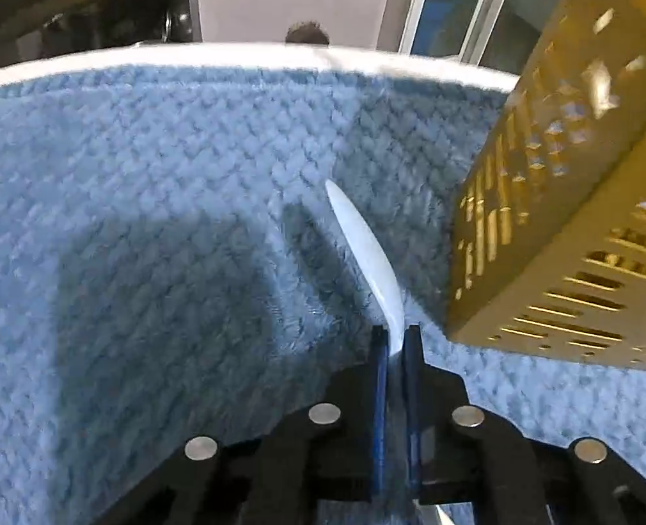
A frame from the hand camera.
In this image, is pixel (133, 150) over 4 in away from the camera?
Yes
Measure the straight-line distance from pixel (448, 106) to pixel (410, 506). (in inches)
7.9 in
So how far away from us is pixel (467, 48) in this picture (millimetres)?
1164 mm
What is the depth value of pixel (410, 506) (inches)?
4.5 in
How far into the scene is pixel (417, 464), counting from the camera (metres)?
0.068 m
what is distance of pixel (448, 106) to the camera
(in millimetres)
205 mm
